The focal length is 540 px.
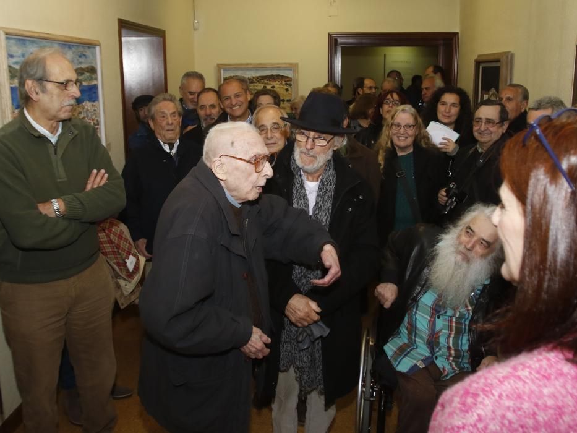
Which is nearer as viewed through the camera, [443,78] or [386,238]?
[386,238]

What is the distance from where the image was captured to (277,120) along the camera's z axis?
3714 mm

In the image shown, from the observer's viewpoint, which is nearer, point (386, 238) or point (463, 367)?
point (463, 367)

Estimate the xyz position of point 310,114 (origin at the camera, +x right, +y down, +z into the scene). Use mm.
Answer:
(120, -554, 2905)

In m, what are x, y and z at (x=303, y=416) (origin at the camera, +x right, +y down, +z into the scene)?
(0.10, 1.30, 3.49)

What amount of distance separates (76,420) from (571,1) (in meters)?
5.01

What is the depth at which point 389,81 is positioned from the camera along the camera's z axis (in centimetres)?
776

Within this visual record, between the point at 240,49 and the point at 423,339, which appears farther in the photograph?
the point at 240,49

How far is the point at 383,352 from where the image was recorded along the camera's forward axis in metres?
2.78

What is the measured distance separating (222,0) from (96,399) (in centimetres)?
681

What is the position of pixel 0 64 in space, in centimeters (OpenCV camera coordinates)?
(-164, -87, 305)

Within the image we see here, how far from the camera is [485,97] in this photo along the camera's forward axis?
695 cm

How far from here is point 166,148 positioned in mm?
4291

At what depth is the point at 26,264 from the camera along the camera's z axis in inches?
103

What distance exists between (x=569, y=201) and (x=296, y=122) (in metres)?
2.10

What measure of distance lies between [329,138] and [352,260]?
25.3 inches

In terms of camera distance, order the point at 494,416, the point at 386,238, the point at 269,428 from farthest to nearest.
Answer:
the point at 386,238
the point at 269,428
the point at 494,416

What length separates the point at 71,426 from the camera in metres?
3.37

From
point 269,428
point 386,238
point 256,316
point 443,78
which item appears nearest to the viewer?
point 256,316

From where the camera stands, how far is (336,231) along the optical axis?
2.73 metres

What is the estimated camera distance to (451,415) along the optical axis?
33.9 inches

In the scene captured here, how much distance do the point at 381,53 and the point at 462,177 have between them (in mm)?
10358

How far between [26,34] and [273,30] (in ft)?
18.0
